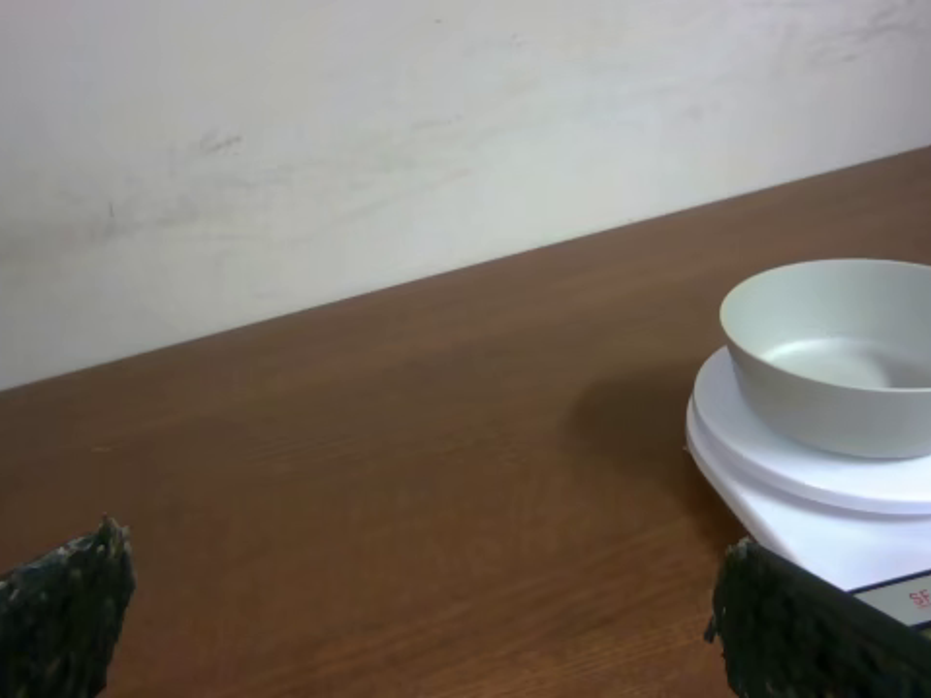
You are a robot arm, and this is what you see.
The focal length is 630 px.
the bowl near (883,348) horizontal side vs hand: Right
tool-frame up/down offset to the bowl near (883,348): 6.9 centimetres down
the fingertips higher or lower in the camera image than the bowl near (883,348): Lower
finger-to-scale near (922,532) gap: 25.7 centimetres
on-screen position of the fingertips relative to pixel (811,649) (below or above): Above
